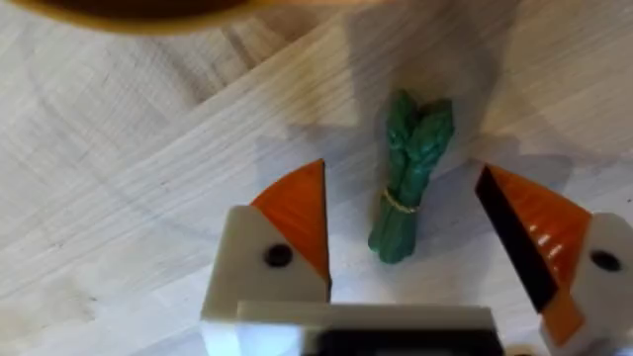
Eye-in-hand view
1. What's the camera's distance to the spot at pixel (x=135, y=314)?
27.5 cm
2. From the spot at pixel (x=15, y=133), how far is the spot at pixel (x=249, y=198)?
14.5 cm
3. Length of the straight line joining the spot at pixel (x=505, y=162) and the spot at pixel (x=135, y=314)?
27.8 cm
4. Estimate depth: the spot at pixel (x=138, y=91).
19.9 cm
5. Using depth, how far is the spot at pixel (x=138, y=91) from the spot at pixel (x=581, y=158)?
24.6 cm
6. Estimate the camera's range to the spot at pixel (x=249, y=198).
22.4 cm
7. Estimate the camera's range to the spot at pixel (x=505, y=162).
20.2 cm
